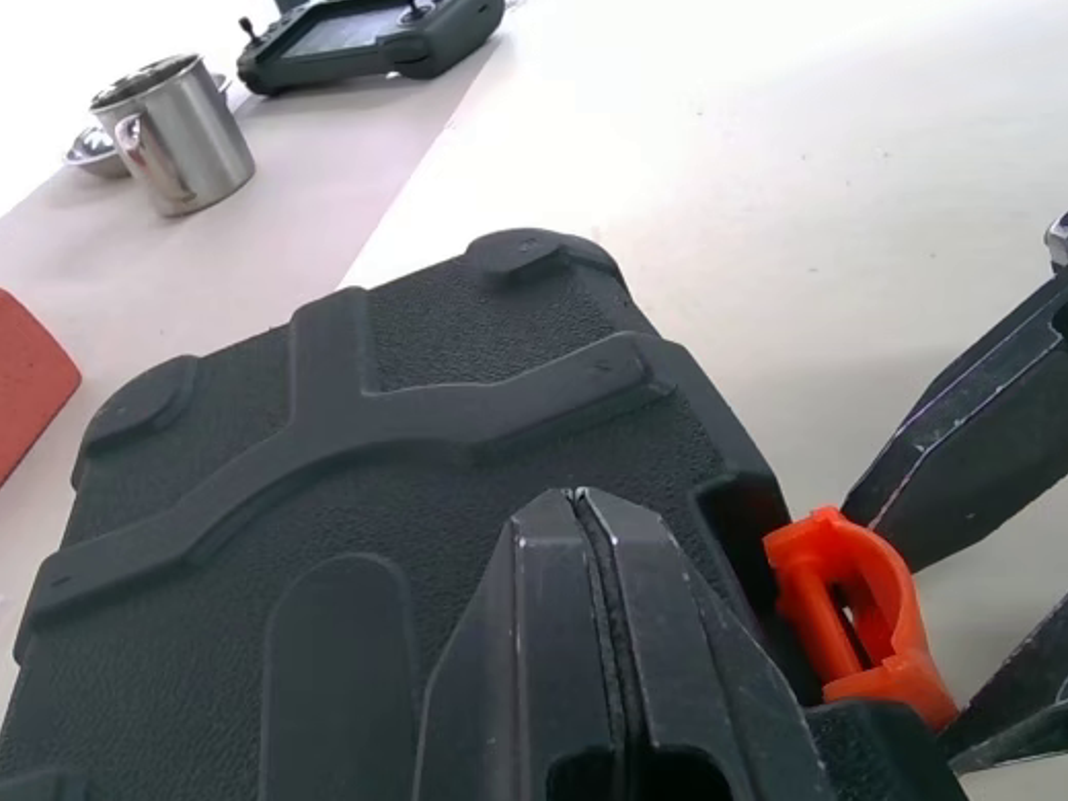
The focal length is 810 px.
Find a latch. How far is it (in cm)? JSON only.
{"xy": [843, 608], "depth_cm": 10.5}
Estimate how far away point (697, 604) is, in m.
0.07
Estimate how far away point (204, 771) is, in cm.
12.8
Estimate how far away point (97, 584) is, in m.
0.16
